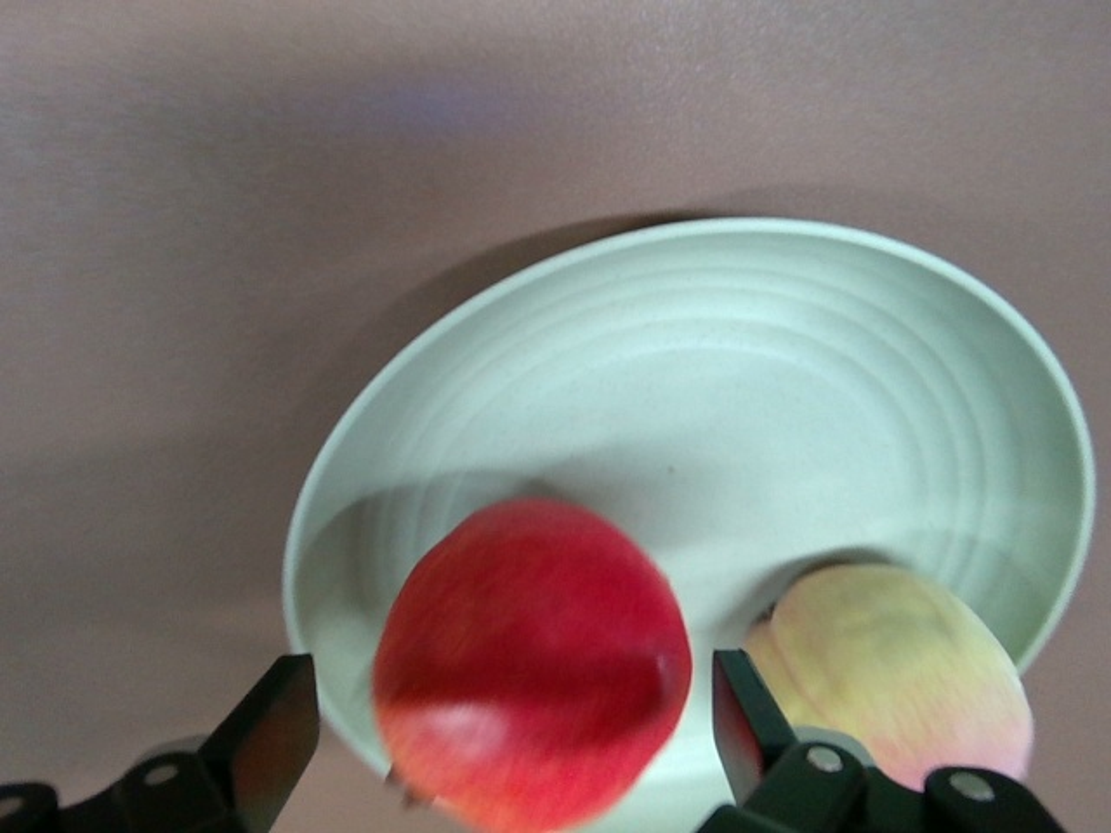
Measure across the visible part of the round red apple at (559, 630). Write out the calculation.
Physical size: about 7.1 cm
Edges: (429, 797), (630, 540)
Apparent size = sqrt((630 - 429)^2 + (797 - 540)^2) = 326 px
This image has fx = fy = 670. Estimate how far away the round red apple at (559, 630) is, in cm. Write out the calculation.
Depth = focal length * physical size / apparent size = 670 * 7.1 / 326 = 14.6 cm
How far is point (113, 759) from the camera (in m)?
0.239
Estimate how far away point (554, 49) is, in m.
0.145
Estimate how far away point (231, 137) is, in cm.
14.9
